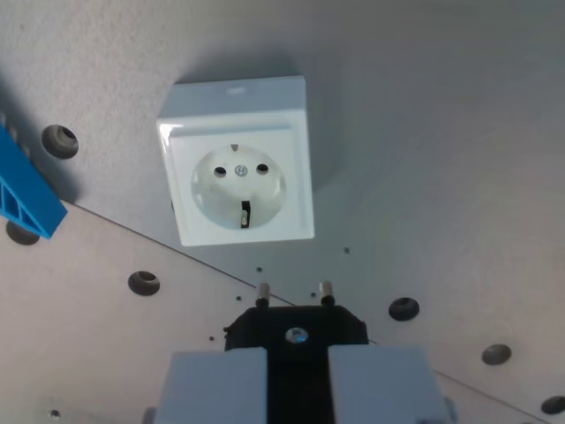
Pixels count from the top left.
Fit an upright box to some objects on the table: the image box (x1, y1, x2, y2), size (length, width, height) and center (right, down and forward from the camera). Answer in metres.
white power socket: [157, 77, 314, 246], [0.060, 0.060, 0.051], [-0.018, -0.025, 0.246] m

